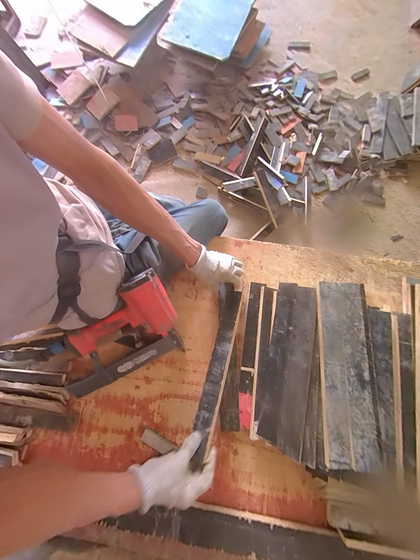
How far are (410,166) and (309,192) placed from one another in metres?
0.681

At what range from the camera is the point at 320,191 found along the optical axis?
4.375 ft

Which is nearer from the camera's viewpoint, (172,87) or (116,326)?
(116,326)

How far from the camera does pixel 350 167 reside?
1314mm

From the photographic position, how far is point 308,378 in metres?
0.416

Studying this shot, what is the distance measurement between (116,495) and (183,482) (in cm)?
11.7

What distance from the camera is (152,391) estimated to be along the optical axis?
1.659 ft

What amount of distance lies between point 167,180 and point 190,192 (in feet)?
0.731

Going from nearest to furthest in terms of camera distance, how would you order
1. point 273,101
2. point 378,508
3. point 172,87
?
point 378,508 → point 273,101 → point 172,87

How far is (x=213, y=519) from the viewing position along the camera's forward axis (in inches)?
16.56

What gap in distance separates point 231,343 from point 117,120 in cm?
189.4

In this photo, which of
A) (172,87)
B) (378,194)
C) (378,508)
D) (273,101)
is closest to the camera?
(378,508)

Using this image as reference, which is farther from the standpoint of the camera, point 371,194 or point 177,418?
point 371,194

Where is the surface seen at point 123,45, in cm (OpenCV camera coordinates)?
(-63.9, -173.7, 139.6)

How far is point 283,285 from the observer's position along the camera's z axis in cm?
51.0

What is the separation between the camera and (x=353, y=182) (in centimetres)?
130.9

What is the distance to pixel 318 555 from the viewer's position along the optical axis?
0.404m

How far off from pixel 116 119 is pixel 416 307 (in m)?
2.075

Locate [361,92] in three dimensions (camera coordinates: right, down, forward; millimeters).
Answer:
(1130, -1397, 1403)

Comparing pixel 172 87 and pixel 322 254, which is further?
pixel 172 87

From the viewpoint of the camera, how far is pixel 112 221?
0.502 metres

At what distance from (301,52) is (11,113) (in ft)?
7.713

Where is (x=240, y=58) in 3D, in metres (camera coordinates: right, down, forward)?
(0.250, -1.801, 1.531)
